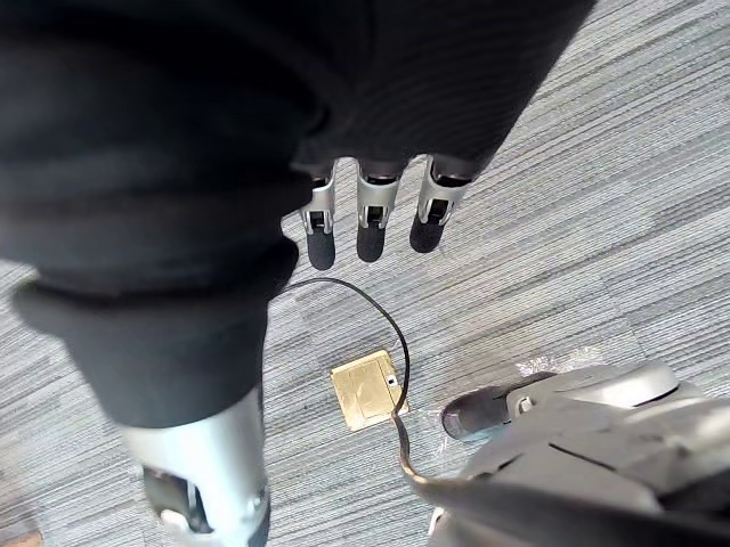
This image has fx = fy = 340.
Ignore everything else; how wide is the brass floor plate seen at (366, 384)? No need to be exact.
For the brass floor plate seen at (366, 384), the width is 4 inches.

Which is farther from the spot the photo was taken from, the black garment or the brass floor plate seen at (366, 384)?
Between the black garment and the brass floor plate seen at (366, 384), the object deeper in the scene is the brass floor plate.

